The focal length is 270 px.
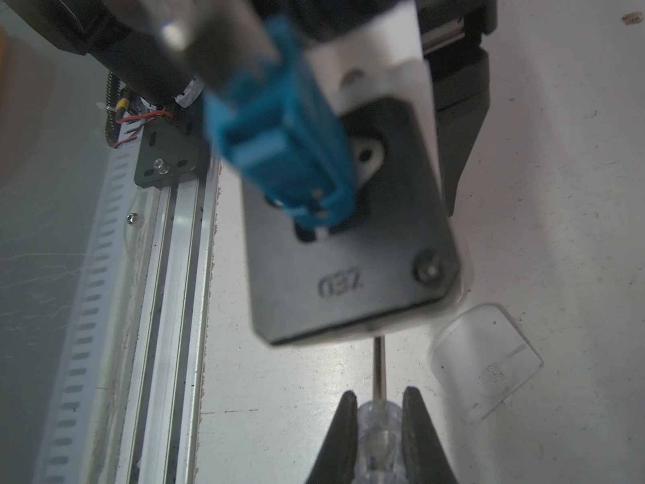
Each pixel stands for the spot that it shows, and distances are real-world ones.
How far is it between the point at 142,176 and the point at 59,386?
0.559 feet

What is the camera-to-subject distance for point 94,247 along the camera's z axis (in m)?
0.289

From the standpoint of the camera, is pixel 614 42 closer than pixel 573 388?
No

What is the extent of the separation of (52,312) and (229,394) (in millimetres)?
198

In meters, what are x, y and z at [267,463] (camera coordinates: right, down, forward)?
(-0.031, 0.123, 0.163)

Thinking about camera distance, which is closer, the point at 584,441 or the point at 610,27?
the point at 584,441

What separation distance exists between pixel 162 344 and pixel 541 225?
274mm

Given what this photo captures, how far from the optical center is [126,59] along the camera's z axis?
247 mm

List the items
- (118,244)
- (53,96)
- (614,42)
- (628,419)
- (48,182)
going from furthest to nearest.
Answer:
1. (53,96)
2. (48,182)
3. (118,244)
4. (614,42)
5. (628,419)

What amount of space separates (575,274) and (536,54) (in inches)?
6.13

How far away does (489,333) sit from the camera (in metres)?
0.131

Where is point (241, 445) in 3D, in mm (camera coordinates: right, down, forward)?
(-49, 119, 173)

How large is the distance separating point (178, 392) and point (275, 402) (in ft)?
0.253

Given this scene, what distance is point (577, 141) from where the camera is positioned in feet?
0.485

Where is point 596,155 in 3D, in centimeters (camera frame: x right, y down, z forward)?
(16.8, -5.1, 14.1)

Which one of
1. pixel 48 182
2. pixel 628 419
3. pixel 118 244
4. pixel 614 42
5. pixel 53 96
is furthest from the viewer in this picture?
pixel 53 96

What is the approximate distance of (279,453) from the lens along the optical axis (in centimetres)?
16.2

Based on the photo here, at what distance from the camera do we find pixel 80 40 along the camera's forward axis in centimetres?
22.4

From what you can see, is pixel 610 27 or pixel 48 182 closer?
pixel 610 27

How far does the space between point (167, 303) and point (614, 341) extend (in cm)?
29.3

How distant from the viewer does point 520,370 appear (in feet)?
0.397

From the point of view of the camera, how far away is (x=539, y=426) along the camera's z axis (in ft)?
0.370

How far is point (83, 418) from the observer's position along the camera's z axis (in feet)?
0.749
